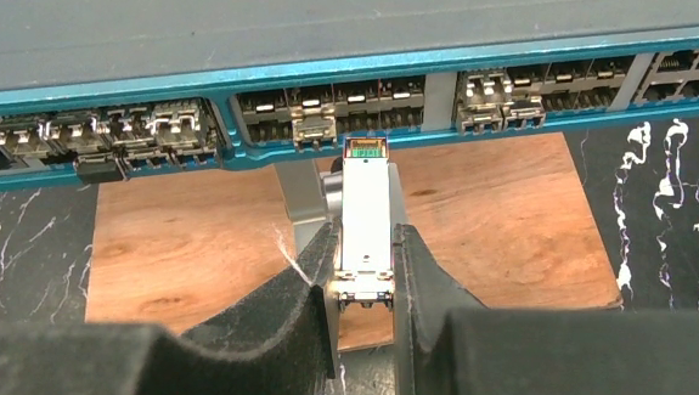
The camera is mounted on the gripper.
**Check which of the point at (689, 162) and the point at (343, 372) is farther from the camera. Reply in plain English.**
Of the point at (689, 162) and the point at (343, 372), the more remote from the camera is the point at (689, 162).

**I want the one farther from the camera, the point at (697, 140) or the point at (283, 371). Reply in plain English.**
Ranking the point at (697, 140) and the point at (283, 371) by depth, the farther comes out as the point at (697, 140).

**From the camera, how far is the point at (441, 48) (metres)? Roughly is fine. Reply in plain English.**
By my estimate, the point at (441, 48) is 0.15 meters from the camera.

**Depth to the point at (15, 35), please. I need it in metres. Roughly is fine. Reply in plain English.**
The camera sees the point at (15, 35) at a depth of 0.16 meters.

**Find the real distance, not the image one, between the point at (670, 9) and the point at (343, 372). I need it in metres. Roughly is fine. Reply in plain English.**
Straight-line distance, the point at (670, 9) to the point at (343, 372): 0.35 meters.

